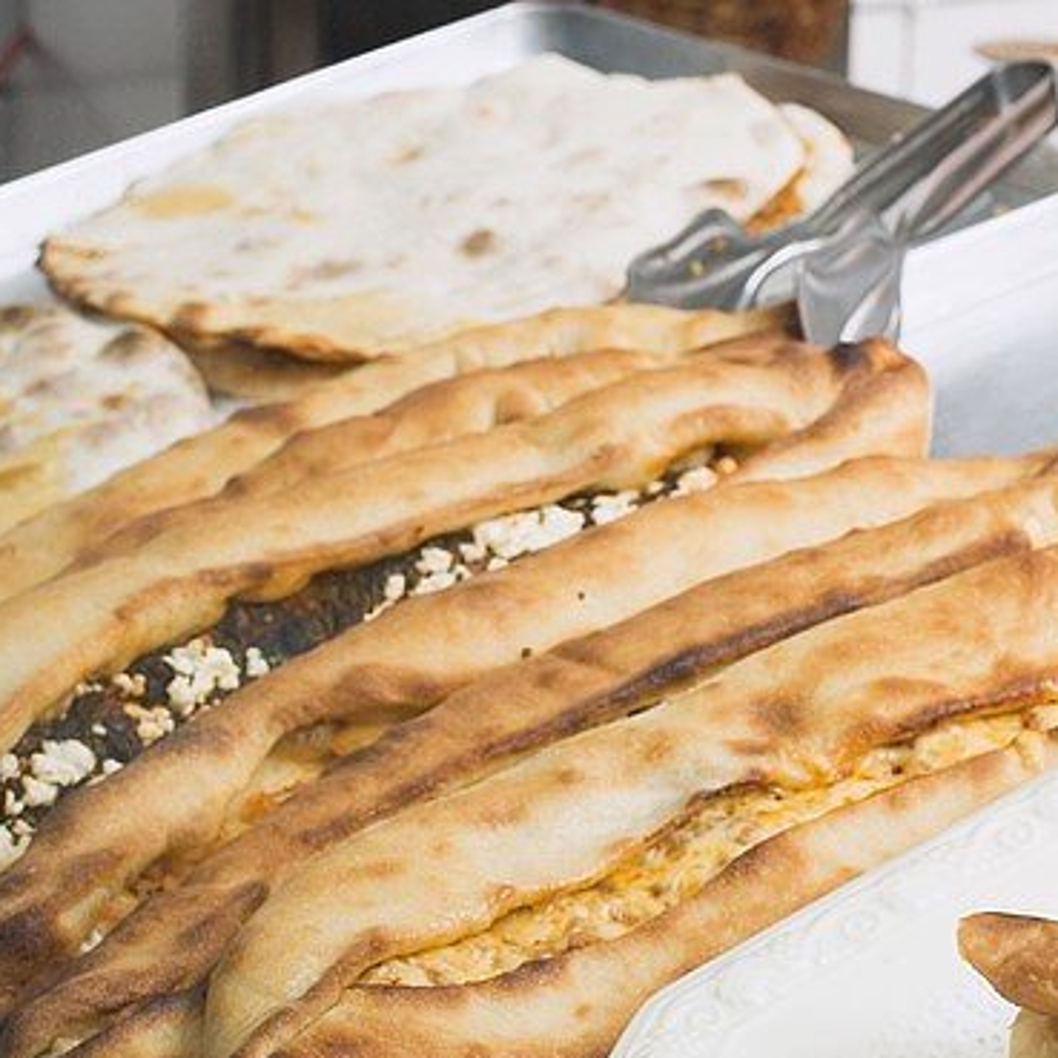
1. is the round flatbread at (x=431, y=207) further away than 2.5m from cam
no
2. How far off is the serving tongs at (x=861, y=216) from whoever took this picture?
approximately 1.89m
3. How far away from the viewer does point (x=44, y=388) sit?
approximately 1.78m
